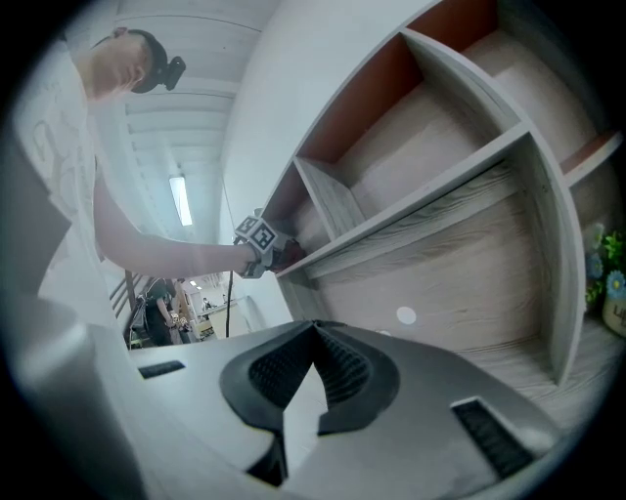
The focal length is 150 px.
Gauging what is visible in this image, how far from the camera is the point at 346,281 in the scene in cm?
43.6

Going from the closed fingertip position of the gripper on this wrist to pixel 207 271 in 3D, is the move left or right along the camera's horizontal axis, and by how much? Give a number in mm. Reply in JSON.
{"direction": "left", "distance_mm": 240}

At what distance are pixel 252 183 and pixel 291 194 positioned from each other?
59.2cm

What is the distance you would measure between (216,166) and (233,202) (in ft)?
3.515

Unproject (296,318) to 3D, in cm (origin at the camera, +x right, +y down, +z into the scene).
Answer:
(-5.5, 24.8, 47.7)

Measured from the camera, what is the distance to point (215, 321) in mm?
1083

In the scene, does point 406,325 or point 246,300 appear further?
point 246,300

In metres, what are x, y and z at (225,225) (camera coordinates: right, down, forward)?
(-1.266, -0.322, 1.943)

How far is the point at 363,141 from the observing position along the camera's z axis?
0.294m

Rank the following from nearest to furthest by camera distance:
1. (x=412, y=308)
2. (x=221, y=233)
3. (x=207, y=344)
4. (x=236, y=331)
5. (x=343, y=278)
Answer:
(x=207, y=344) < (x=412, y=308) < (x=343, y=278) < (x=236, y=331) < (x=221, y=233)

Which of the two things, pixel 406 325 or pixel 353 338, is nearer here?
pixel 353 338

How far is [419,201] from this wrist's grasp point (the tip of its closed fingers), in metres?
0.183

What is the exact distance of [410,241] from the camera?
0.890 feet

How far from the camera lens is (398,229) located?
0.282 meters

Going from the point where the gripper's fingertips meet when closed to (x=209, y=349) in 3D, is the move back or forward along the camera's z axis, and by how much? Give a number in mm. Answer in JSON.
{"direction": "back", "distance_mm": 47}

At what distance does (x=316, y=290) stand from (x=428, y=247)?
0.406 m

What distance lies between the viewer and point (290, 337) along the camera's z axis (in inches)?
3.24

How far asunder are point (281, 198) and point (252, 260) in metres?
0.210

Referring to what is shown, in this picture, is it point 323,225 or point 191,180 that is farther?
point 191,180

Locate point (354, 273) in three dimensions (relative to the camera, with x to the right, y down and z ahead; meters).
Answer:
(0.119, 0.076, 0.408)

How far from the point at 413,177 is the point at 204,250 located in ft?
1.556

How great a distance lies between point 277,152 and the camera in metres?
0.591

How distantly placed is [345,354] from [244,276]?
1.171ft

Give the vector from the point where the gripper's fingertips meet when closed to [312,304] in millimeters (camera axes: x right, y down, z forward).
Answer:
(6, 161, 425)

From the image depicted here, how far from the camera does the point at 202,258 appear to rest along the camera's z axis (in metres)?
0.292

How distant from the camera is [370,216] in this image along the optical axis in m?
0.337

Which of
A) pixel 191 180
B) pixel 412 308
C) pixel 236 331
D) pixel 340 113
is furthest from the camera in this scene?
pixel 191 180
